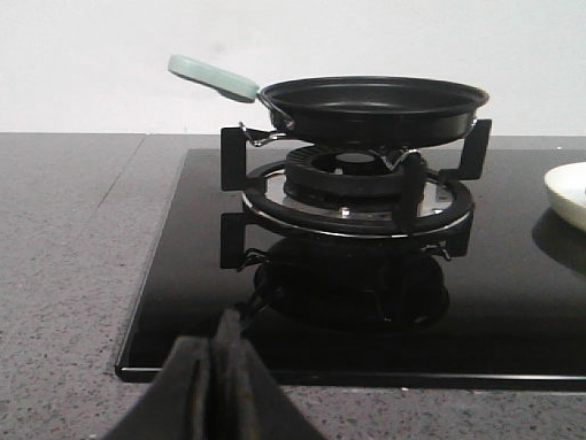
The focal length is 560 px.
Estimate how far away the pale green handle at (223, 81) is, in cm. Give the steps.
Physical size ≈ 6.0 cm
Opposite edges: (169, 62), (256, 93)
Size in pixels = √((256 − 169)² + (93 − 62)²) = 92 px
Distance from the camera = focal length × physical size / size in pixels = 560 × 6.0 / 92 = 36.5 cm
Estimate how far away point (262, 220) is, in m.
0.418
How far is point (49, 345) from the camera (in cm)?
27.7
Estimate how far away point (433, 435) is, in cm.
22.0
